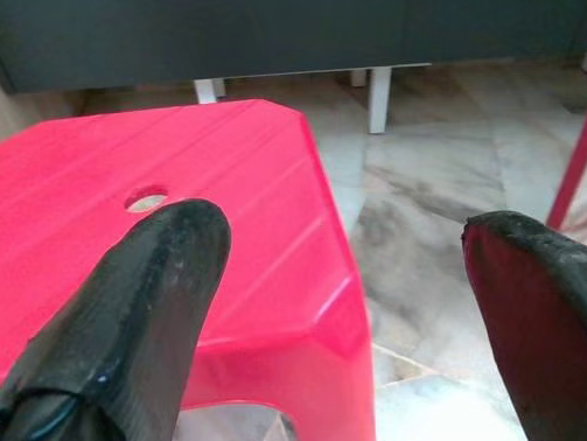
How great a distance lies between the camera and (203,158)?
0.364m

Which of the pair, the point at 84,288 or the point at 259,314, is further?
the point at 259,314

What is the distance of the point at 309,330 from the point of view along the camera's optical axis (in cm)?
25.0

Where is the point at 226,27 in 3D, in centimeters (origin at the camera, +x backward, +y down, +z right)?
(-89.7, -36.0, -12.4)

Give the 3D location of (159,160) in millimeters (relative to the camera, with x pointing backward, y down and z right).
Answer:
(-367, -46, -103)

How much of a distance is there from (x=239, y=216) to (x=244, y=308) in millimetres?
75

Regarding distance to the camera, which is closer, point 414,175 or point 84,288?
point 84,288

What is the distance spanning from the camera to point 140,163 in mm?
366

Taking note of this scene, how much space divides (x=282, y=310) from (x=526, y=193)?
909mm

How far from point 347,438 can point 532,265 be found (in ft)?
0.974

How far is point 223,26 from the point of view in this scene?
2.943ft

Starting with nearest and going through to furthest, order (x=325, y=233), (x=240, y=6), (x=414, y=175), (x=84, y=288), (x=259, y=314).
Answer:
(x=84, y=288) → (x=259, y=314) → (x=325, y=233) → (x=240, y=6) → (x=414, y=175)

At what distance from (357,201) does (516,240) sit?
3.059 ft

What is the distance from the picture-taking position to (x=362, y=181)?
1052 mm

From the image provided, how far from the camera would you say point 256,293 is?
0.260 metres

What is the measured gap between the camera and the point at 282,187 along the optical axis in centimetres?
33.1

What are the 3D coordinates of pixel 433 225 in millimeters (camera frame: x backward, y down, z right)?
(-936, 11, 282)

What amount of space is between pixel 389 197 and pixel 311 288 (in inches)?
30.54

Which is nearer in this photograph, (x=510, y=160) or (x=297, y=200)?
(x=297, y=200)

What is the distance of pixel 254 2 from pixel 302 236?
712 millimetres

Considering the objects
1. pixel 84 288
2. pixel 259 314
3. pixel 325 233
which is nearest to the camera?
pixel 84 288

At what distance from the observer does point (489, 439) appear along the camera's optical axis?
628 millimetres

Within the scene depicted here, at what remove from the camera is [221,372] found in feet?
0.835
